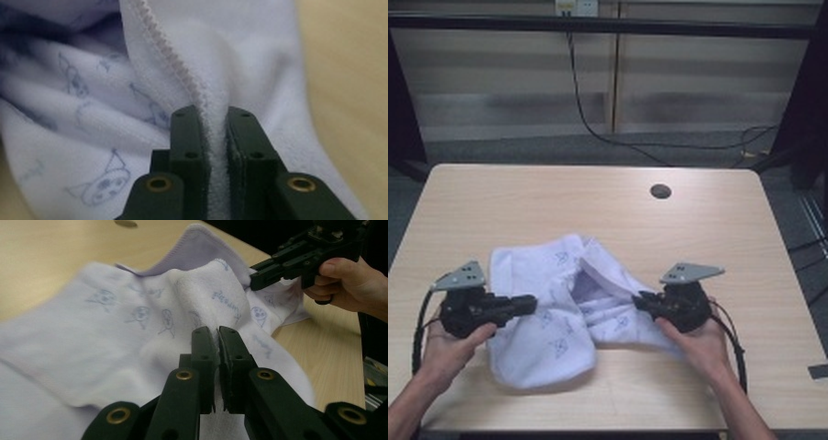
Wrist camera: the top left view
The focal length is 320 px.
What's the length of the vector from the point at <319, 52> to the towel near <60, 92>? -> ~159 millimetres
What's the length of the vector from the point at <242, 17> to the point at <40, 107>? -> ~126 millimetres
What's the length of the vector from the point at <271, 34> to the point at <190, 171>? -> ~137 millimetres
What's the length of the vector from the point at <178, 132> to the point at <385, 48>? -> ~176 millimetres
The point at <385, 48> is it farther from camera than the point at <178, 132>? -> yep
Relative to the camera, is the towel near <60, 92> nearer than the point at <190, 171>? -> nope
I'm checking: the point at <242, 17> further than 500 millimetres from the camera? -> nope
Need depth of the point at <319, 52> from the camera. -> ~208 millimetres
